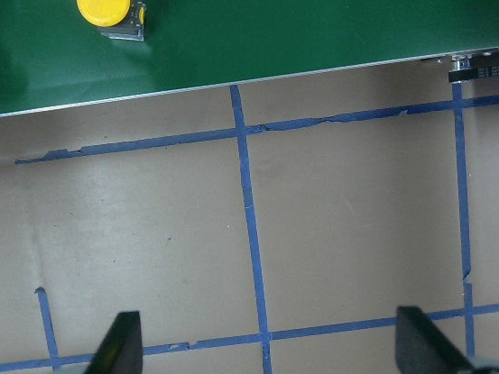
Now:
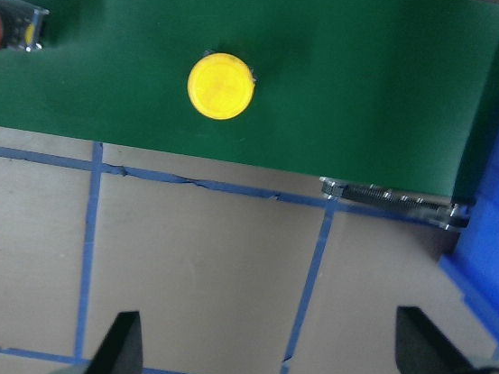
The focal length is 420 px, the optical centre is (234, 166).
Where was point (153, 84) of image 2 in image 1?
[292, 13]
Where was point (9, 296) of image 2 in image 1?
[187, 285]
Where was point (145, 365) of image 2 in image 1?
[329, 323]
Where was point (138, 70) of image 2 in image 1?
[277, 5]
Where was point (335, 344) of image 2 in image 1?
out of view
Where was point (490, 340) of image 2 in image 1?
out of view
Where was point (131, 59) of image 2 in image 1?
out of view
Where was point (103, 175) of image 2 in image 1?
[248, 137]
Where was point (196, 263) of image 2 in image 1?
[350, 198]
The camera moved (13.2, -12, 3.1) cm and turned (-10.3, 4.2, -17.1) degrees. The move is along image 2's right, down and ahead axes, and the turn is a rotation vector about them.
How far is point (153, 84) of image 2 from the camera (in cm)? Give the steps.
Match in image 1: (292, 13)
Lens distortion: small
Corrected for the turn = (292, 13) rotated by (10.3, -4.2, 17.1) degrees = (322, -54)
Shift in x = 322 - 153 = 169 px
Pixels from centre = 322 - 234 = 88 px
Depth = (focal length · move right - pixels from centre · move ahead) / shift = (420 · 13.2 - 88 · 3.1) / 169 = (5544 - 272.8) / 169 = 5271.2 / 169 = 31.2 cm
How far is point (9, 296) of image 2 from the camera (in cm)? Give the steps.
Match in image 1: (187, 285)
Lens distortion: small
Corrected for the turn = (187, 285) rotated by (10.3, -4.2, 17.1) degrees = (136, 186)
Shift in x = 136 - 9 = 127 px
Pixels from centre = 136 - 234 = -98 px
Depth = (focal length · move right - pixels from centre · move ahead) / shift = (420 · 13.2 - (-98) · 3.1) / 127 = (5544 - (-303.8)) / 127 = 5847.8 / 127 = 46.0 cm
